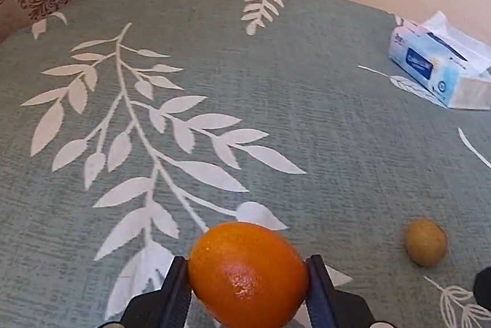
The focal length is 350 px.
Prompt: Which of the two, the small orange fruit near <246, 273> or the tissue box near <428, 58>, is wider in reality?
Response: tissue box

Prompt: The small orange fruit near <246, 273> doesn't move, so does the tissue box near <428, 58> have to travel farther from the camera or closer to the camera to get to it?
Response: closer

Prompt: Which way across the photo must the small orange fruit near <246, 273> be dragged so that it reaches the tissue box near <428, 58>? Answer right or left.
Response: right

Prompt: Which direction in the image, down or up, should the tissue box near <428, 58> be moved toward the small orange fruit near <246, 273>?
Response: down

